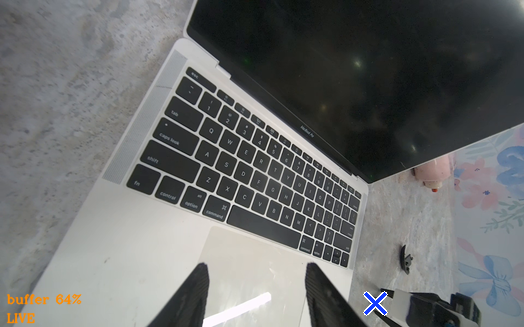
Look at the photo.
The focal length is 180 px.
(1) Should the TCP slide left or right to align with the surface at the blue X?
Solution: Right.
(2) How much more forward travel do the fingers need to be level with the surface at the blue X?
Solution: Around 10.2 centimeters.
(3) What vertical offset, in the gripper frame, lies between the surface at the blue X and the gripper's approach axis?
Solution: 21.9 centimeters down.
